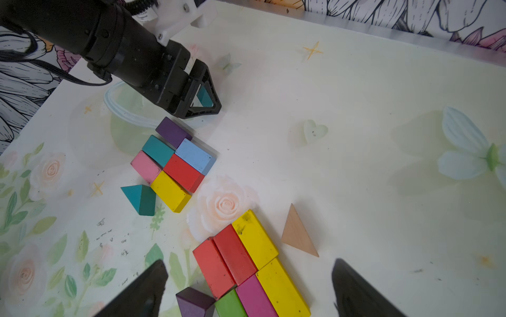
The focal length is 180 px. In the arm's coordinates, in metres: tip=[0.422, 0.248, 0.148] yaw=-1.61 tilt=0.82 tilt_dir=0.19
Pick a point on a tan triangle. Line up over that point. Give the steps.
Tan triangle: pixel (297, 236)
Where the gripper would land: (274, 247)
Error right in the image ≈ 0.027 m
Error up in the image ≈ 0.012 m
Image right, in the arm's axes = (cos(yaw), sin(yaw)) = (cos(-1.61), sin(-1.61)) = (-0.039, -0.999)
Image up, in the arm's axes = (-sin(yaw), cos(yaw)) = (0.999, -0.039)
Move = error right × image right + error up × image up = 0.027 × (-0.039, -0.999) + 0.012 × (0.999, -0.039) = (0.011, -0.027) m
Goal = tip + move = (0.422, 0.248) + (0.011, -0.027) = (0.433, 0.221) m
Distance to move = √(0.011² + (-0.027)²) = 0.029 m
Already lined up (within 0.02 m)? 0.029 ≥ 0.02, so no
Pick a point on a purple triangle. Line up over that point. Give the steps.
Purple triangle: pixel (194, 302)
Where the gripper would land: (274, 247)
Error right in the image ≈ -0.091 m
Error up in the image ≈ -0.054 m
Image right, in the arm's axes = (cos(yaw), sin(yaw)) = (cos(-1.61), sin(-1.61)) = (-0.039, -0.999)
Image up, in the arm's axes = (-sin(yaw), cos(yaw)) = (0.999, -0.039)
Move = error right × image right + error up × image up = -0.091 × (-0.039, -0.999) + (-0.054) × (0.999, -0.039) = (-0.050, 0.093) m
Goal = tip + move = (0.422, 0.248) + (-0.050, 0.093) = (0.372, 0.341) m
Distance to move = √((-0.050)² + 0.093²) = 0.106 m
Already lined up (within 0.02 m)? 0.106 ≥ 0.02, so no
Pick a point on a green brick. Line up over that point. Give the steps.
Green brick: pixel (229, 304)
Where the gripper would land: (274, 247)
Error right in the image ≈ -0.053 m
Error up in the image ≈ -0.056 m
Image right, in the arm's axes = (cos(yaw), sin(yaw)) = (cos(-1.61), sin(-1.61)) = (-0.039, -0.999)
Image up, in the arm's axes = (-sin(yaw), cos(yaw)) = (0.999, -0.039)
Move = error right × image right + error up × image up = -0.053 × (-0.039, -0.999) + (-0.056) × (0.999, -0.039) = (-0.054, 0.055) m
Goal = tip + move = (0.422, 0.248) + (-0.054, 0.055) = (0.368, 0.303) m
Distance to move = √((-0.054)² + 0.055²) = 0.077 m
Already lined up (within 0.02 m)? 0.077 ≥ 0.02, so no
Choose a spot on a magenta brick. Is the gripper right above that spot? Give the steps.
Magenta brick: pixel (254, 299)
Where the gripper would land: (274, 247)
Error right in the image ≈ -0.024 m
Error up in the image ≈ -0.050 m
Image right, in the arm's axes = (cos(yaw), sin(yaw)) = (cos(-1.61), sin(-1.61)) = (-0.039, -0.999)
Image up, in the arm's axes = (-sin(yaw), cos(yaw)) = (0.999, -0.039)
Move = error right × image right + error up × image up = -0.024 × (-0.039, -0.999) + (-0.050) × (0.999, -0.039) = (-0.049, 0.026) m
Goal = tip + move = (0.422, 0.248) + (-0.049, 0.026) = (0.373, 0.274) m
Distance to move = √((-0.049)² + 0.026²) = 0.055 m
Lined up (within 0.02 m)? 0.055 ≥ 0.02, so no
